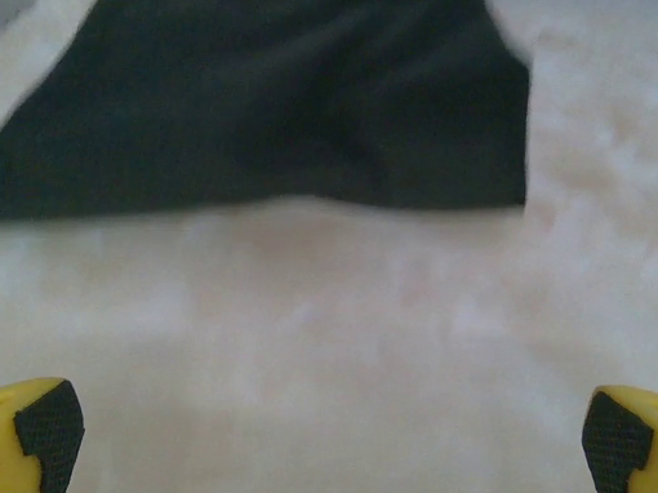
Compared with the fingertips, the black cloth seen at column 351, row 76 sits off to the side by 0.009 metres to the right.
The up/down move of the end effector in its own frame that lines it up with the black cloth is 0.032 metres up.
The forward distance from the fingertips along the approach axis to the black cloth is 0.159 metres.
